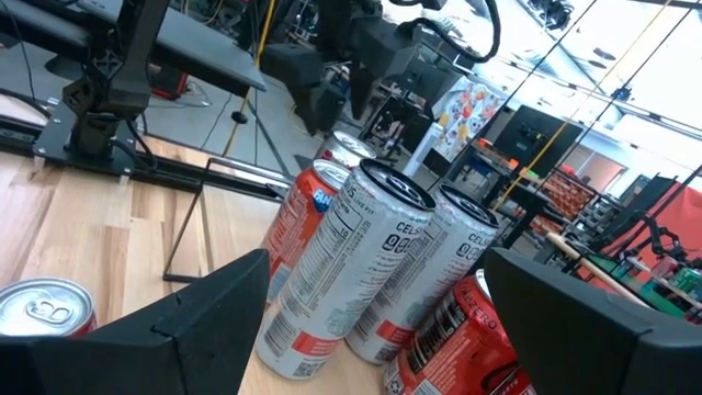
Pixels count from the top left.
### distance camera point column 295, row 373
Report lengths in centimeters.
24.0

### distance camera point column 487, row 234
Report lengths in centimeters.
25.4

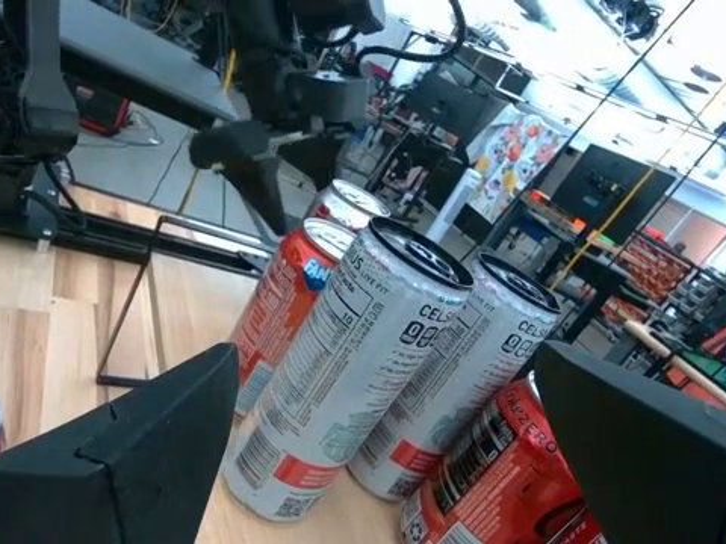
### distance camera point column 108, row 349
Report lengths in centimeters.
47.5

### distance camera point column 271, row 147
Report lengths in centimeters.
39.9

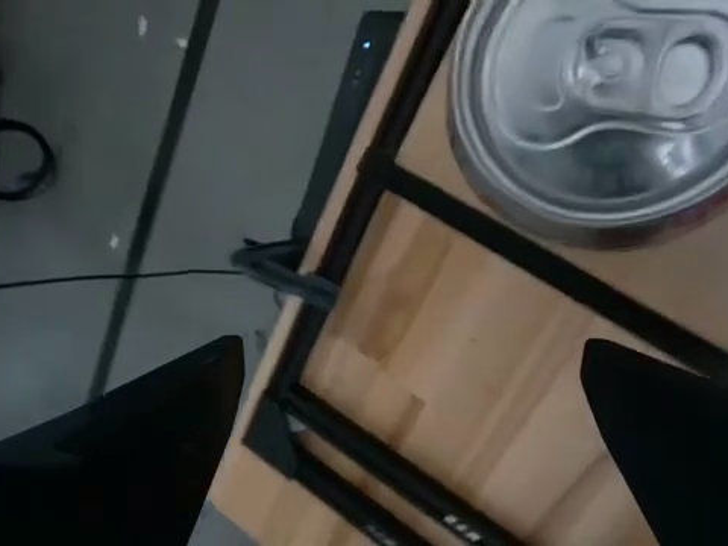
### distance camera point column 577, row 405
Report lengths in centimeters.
33.9

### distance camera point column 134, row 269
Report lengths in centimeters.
169.1

